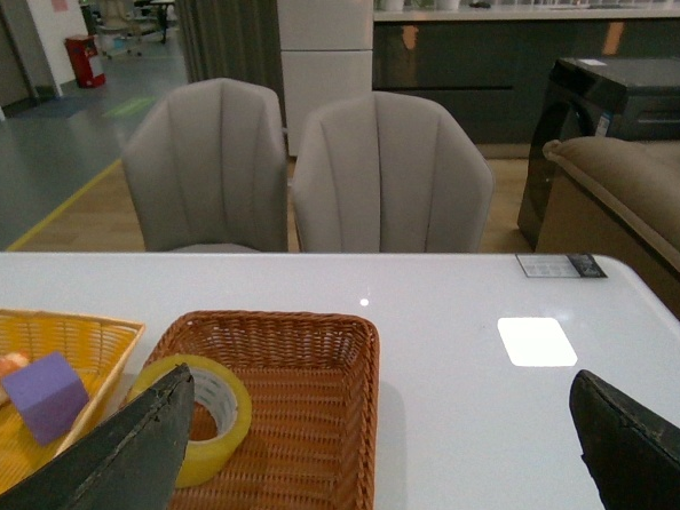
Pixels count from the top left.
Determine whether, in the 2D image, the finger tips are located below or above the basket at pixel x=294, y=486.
Above

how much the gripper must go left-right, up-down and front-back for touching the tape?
Left by 134 mm, down by 259 mm, forward by 266 mm

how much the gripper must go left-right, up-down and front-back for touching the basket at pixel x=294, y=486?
Left by 56 mm, down by 313 mm, forward by 196 mm

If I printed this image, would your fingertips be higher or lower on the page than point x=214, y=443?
Higher

